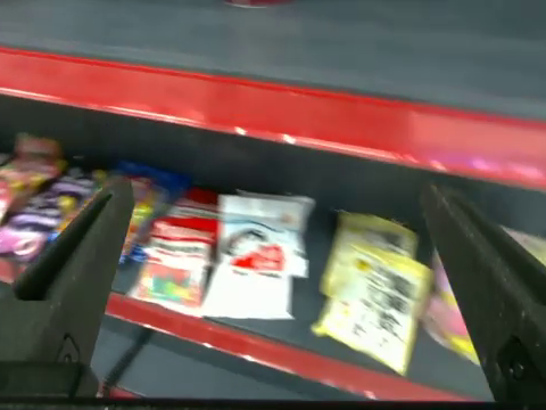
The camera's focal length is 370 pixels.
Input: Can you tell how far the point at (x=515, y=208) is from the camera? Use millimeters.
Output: 652 millimeters.
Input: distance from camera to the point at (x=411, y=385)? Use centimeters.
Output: 53.7 centimeters.
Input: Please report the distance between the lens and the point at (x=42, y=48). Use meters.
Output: 0.307 meters.
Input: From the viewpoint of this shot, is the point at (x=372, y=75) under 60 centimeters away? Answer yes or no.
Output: Yes.
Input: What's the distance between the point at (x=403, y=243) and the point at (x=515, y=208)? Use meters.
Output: 0.187 meters.
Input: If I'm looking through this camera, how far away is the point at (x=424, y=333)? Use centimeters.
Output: 58.6 centimeters.
